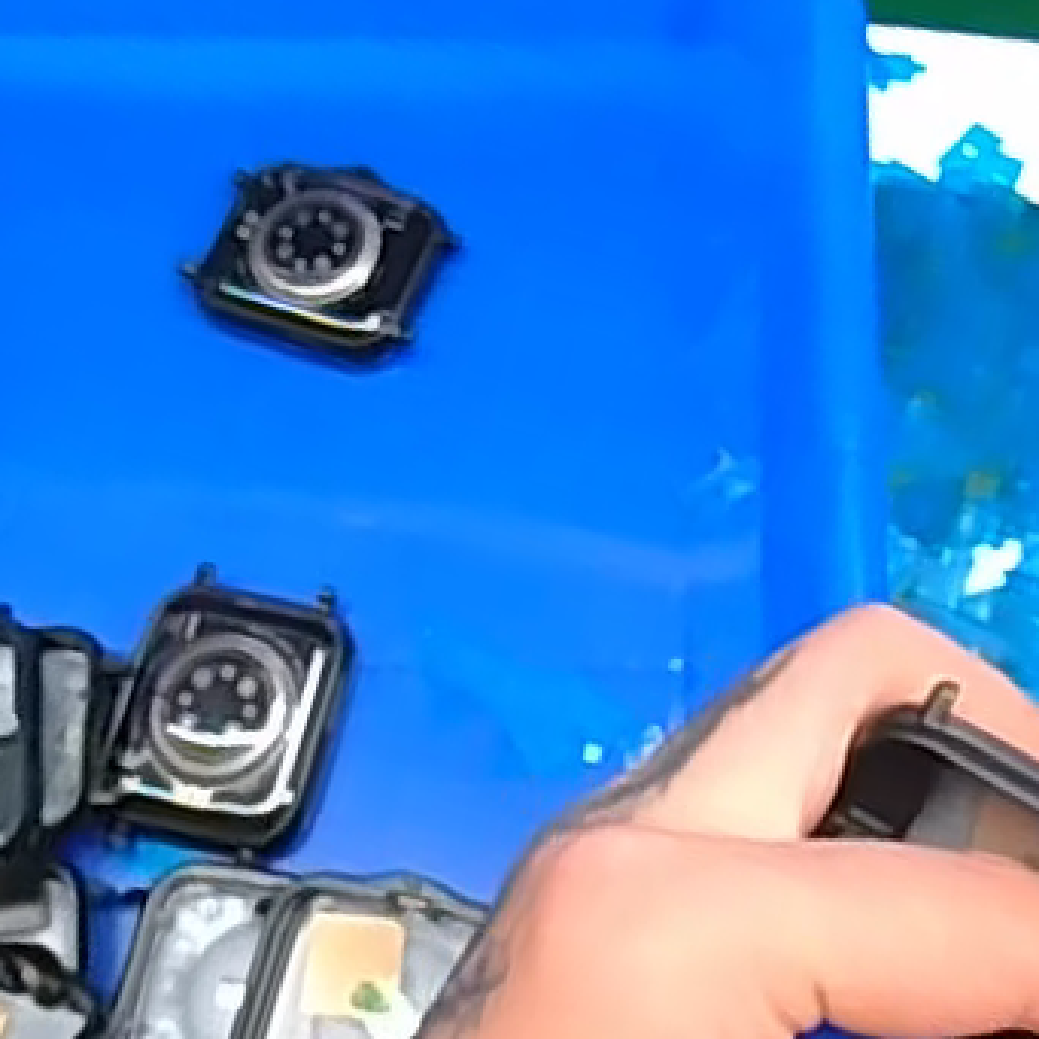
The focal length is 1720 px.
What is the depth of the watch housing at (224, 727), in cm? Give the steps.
Edges: (264, 594), (202, 847)
Real size ≈ 4.5 cm
Size in pixels = sqrt((264 - 202)^2 + (847 - 594)^2) = 260 px
Distance from the camera = focal length * real size / size in pixels = 1720 * 4.5 / 260 = 29.8 cm
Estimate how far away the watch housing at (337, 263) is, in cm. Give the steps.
Edges: (227, 212), (422, 305)
Real size ≈ 4.2 cm
Size in pixels = sqrt((422 - 227)^2 + (305 - 212)^2) = 216 px
Distance from the camera = focal length * real size / size in pixels = 1720 * 4.2 / 216 = 33.4 cm
